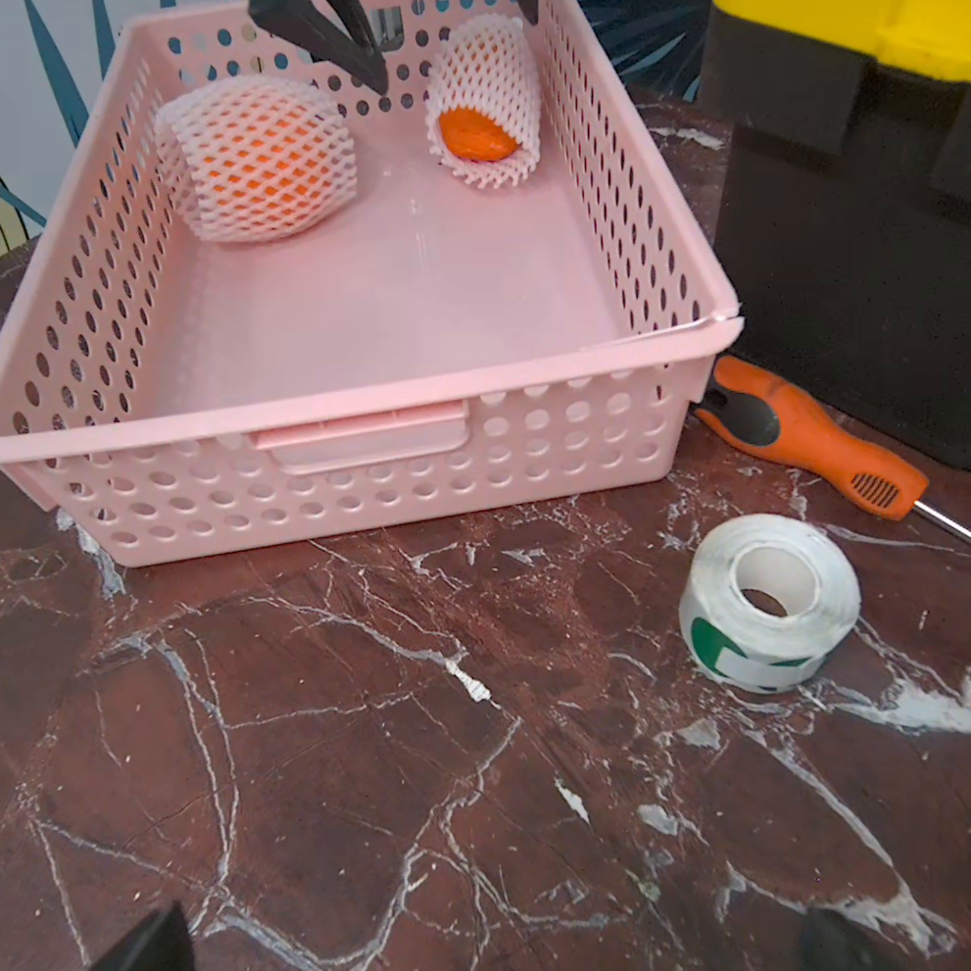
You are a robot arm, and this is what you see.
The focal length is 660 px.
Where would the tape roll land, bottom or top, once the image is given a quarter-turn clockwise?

bottom

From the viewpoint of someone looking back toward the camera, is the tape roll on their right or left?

left

